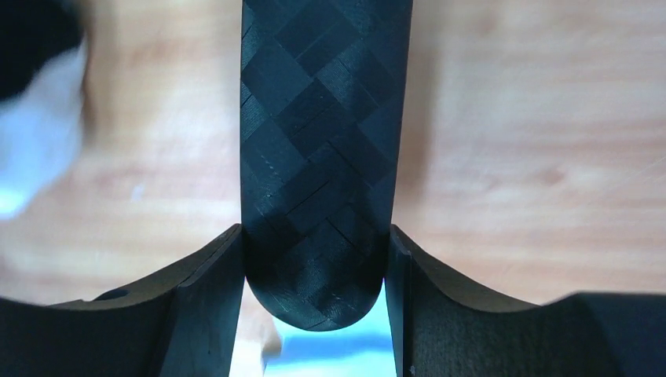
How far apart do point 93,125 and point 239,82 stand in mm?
112

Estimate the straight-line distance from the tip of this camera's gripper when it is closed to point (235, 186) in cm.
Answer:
8.9

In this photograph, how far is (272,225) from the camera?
4.88 inches

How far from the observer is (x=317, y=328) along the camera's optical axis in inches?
5.37

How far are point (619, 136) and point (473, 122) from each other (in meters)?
0.07

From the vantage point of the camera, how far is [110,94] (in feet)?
0.69

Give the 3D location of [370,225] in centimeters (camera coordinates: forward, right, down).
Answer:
(12.4, 1.5, 1.4)

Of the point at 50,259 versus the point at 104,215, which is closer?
the point at 104,215

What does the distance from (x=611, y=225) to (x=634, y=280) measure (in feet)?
0.12

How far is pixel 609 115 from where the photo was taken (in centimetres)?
15.8

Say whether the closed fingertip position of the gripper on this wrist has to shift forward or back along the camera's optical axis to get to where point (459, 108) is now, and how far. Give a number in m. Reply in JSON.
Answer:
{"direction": "forward", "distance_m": 0.022}

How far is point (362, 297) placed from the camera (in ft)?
0.43

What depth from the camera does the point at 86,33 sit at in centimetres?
19.8

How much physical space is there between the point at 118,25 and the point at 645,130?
11.03 inches

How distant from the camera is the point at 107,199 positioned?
244 mm

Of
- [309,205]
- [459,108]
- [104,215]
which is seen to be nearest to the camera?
[309,205]

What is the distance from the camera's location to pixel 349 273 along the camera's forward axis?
0.13 m

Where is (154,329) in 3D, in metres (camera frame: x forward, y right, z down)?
(0.064, -0.034, 0.027)

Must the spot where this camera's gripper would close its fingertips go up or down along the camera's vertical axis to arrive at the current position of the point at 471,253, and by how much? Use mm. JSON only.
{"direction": "down", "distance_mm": 20}

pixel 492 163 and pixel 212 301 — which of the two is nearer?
pixel 212 301

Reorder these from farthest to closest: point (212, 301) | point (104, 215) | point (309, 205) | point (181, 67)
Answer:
point (104, 215) > point (181, 67) > point (309, 205) > point (212, 301)

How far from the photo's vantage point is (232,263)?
114 mm

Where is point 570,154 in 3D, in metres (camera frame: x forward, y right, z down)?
(0.168, 0.121, -0.016)

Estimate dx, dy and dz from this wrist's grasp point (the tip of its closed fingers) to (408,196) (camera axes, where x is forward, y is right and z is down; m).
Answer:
(0.046, 0.051, -0.014)

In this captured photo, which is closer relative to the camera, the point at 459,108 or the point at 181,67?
the point at 459,108

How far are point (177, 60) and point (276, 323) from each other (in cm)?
19.4

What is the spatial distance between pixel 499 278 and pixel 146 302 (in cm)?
19.8
